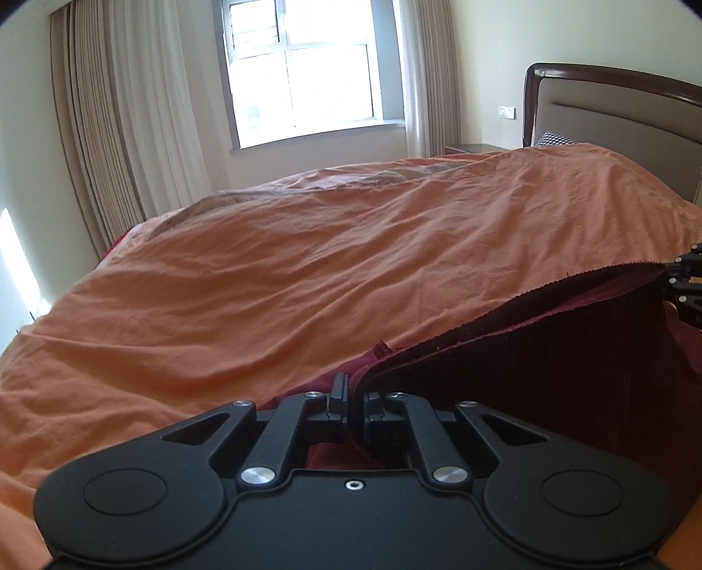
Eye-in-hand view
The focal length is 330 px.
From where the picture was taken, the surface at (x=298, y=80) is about 2.66 m away.
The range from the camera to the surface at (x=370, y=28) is 2.46 m.
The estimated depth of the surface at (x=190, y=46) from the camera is 1.69 m.
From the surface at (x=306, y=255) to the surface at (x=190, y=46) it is 2.57 m.
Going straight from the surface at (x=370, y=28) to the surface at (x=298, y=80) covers 0.95 m.
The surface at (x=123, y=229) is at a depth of 2.13 m.
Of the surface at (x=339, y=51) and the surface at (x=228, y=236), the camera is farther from the surface at (x=339, y=51).
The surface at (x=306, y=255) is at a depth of 0.47 m.
